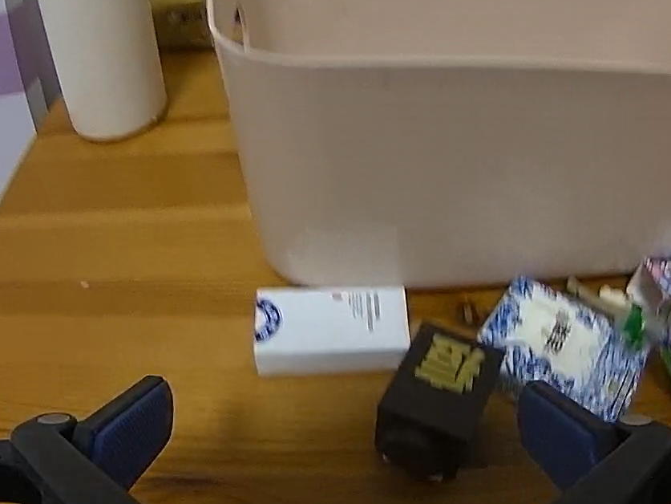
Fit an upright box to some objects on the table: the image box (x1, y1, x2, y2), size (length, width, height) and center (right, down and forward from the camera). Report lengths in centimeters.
- small black box: [374, 323, 503, 480], [4.4, 3.1, 3.2], [3.4, 5.6, 19.9] cm

